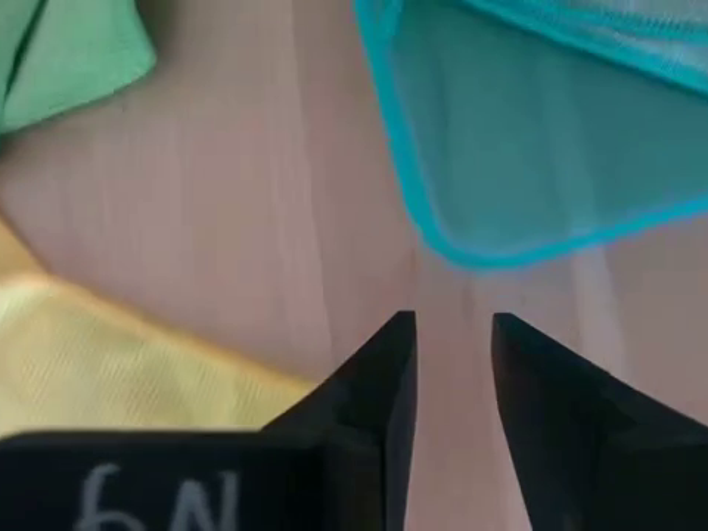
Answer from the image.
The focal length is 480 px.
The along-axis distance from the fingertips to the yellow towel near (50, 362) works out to 4.3 cm.
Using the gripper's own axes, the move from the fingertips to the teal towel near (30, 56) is 14.3 cm to the left, 6.6 cm up and 8.8 cm forward.
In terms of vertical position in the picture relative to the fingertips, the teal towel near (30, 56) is further up.
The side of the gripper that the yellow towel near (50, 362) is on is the left.
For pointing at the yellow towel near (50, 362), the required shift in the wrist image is down.
